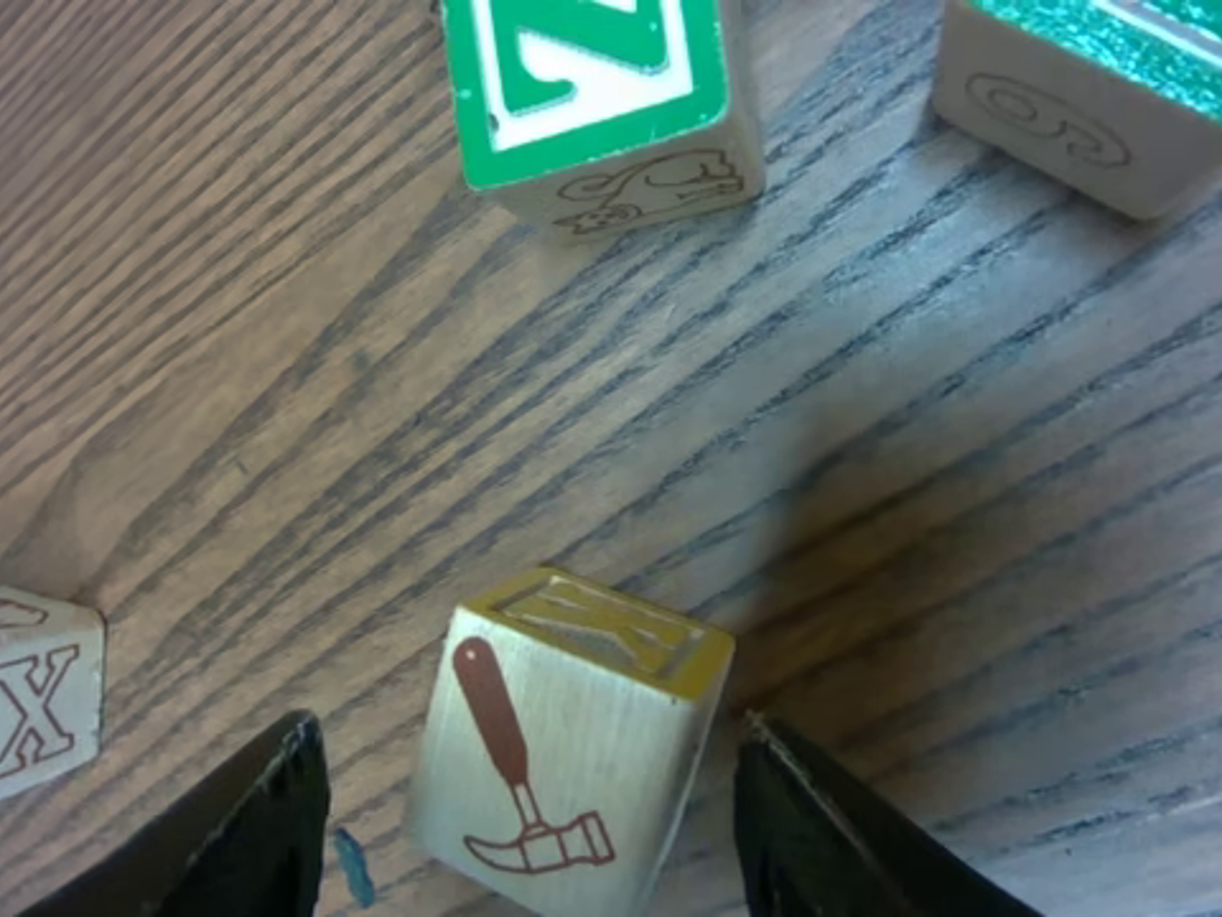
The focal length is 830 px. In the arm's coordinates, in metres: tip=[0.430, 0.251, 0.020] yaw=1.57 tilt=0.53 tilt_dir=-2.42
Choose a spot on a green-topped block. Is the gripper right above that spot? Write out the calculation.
Green-topped block: pixel (1146, 75)
Going straight down, the gripper lands at: (525, 758)
Gap right in the picture ≈ 0.056 m
Gap up in the picture ≈ 0.067 m
Picture right, in the arm's axes = (cos(yaw), sin(yaw)) = (cos(1.57), sin(1.57)) = (0.001, 1.000)
Picture up, in the arm's axes = (-sin(yaw), cos(yaw)) = (-1.000, 0.001)
Move = gap right × picture right + gap up × picture up = 0.056 × (0.001, 1.000) + 0.067 × (-1.000, 0.001) = (-0.067, 0.056) m
New position = tip + move = (0.430, 0.251) + (-0.067, 0.056) = (0.363, 0.307) m
Distance to move = √((-0.067)² + 0.056²) = 0.087 m
Lined up (within 0.02 m)? 0.087 ≥ 0.02, so no
